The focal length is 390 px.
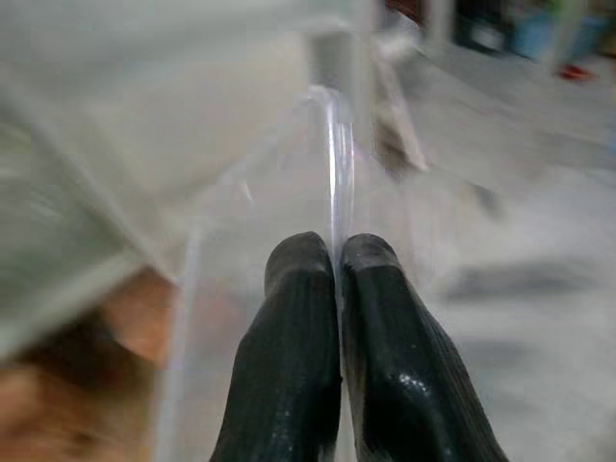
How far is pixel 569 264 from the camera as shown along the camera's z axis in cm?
89.3

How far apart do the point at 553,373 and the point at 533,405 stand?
3.09 inches

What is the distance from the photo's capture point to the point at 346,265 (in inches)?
3.26

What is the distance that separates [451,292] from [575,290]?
267 mm

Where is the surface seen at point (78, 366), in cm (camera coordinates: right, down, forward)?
(-50.9, 30.8, 85.6)

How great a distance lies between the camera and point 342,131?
0.11m

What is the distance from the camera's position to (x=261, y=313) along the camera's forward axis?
6.8cm

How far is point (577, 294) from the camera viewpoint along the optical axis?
2.797 ft

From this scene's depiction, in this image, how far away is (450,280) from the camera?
90.5 centimetres

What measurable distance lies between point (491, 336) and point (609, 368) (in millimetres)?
230

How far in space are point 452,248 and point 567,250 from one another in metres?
0.26

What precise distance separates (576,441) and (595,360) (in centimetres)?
16.4

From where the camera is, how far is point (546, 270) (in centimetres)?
89.1

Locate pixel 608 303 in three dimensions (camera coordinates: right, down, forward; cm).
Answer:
(65.2, 16.5, 83.6)

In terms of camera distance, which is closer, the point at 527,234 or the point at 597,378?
the point at 597,378

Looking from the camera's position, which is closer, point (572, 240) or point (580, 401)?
point (580, 401)

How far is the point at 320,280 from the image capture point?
0.07 metres

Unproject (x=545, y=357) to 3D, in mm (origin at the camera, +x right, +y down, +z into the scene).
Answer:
(494, 271, 802)

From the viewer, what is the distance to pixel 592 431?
2.466 feet

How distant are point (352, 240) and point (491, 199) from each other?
1066mm
